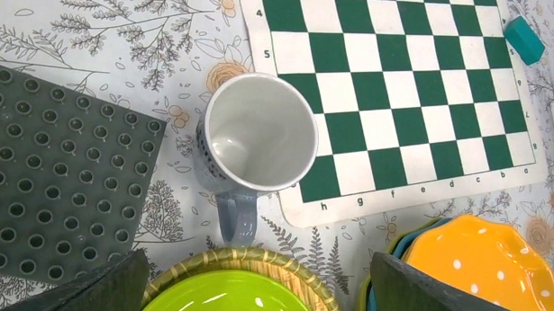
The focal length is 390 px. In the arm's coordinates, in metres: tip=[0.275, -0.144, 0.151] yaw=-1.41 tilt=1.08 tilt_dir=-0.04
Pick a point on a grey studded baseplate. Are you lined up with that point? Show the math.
Grey studded baseplate: pixel (22, 208)
Where the gripper would land if lowered vertically: (194, 267)
Offset right in the image: about -0.106 m
Offset up in the image: about 0.034 m
Image right, in the arm's axes = (cos(yaw), sin(yaw)) = (cos(-1.41), sin(-1.41)) = (0.160, -0.987)
Image up, in the arm's axes = (-sin(yaw), cos(yaw)) = (0.987, 0.160)
Move = offset right * image right + offset up * image up = -0.106 * (0.160, -0.987) + 0.034 * (0.987, 0.160) = (0.017, 0.110) m
Target = tip + move = (0.275, -0.144) + (0.017, 0.110) = (0.292, -0.034) m
Distance to move = sqrt(0.017^2 + 0.110^2) = 0.111 m
Lined up (within 0.02 m)? 0.111 >= 0.02, so no
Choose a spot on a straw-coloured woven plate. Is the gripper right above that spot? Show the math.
Straw-coloured woven plate: pixel (263, 262)
Where the gripper would land if lowered vertically: (194, 267)
Offset right in the image: about 0.049 m
Offset up in the image: about 0.005 m
Image right, in the arm's axes = (cos(yaw), sin(yaw)) = (cos(-1.41), sin(-1.41)) = (0.160, -0.987)
Image up, in the arm's axes = (-sin(yaw), cos(yaw)) = (0.987, 0.160)
Move = offset right * image right + offset up * image up = 0.049 * (0.160, -0.987) + 0.005 * (0.987, 0.160) = (0.013, -0.048) m
Target = tip + move = (0.275, -0.144) + (0.013, -0.048) = (0.288, -0.192) m
Distance to move = sqrt(0.013^2 + (-0.048)^2) = 0.050 m
Lined up (within 0.02 m)? 0.050 >= 0.02, so no
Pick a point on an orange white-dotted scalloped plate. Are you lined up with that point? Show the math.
Orange white-dotted scalloped plate: pixel (473, 253)
Where the gripper would land if lowered vertically: (194, 267)
Offset right in the image: about 0.229 m
Offset up in the image: about 0.015 m
Image right, in the arm's axes = (cos(yaw), sin(yaw)) = (cos(-1.41), sin(-1.41)) = (0.160, -0.987)
Image up, in the arm's axes = (-sin(yaw), cos(yaw)) = (0.987, 0.160)
Move = offset right * image right + offset up * image up = 0.229 * (0.160, -0.987) + 0.015 * (0.987, 0.160) = (0.051, -0.224) m
Target = tip + move = (0.275, -0.144) + (0.051, -0.224) = (0.326, -0.368) m
Distance to move = sqrt(0.051^2 + (-0.224)^2) = 0.230 m
Lined up (within 0.02 m)? 0.230 >= 0.02, so no
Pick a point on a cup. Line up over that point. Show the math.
Cup: pixel (255, 143)
Where the gripper would land if lowered vertically: (194, 267)
Offset right in the image: about 0.043 m
Offset up in the image: about 0.093 m
Image right, in the arm's axes = (cos(yaw), sin(yaw)) = (cos(-1.41), sin(-1.41)) = (0.160, -0.987)
Image up, in the arm's axes = (-sin(yaw), cos(yaw)) = (0.987, 0.160)
Move = offset right * image right + offset up * image up = 0.043 * (0.160, -0.987) + 0.093 * (0.987, 0.160) = (0.099, -0.028) m
Target = tip + move = (0.275, -0.144) + (0.099, -0.028) = (0.374, -0.172) m
Distance to move = sqrt(0.099^2 + (-0.028)^2) = 0.103 m
Lined up to begin with (within 0.02 m)? 0.103 >= 0.02, so no
